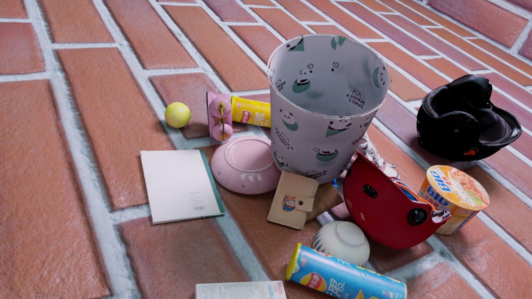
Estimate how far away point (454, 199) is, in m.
0.872
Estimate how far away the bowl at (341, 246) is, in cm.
78.0
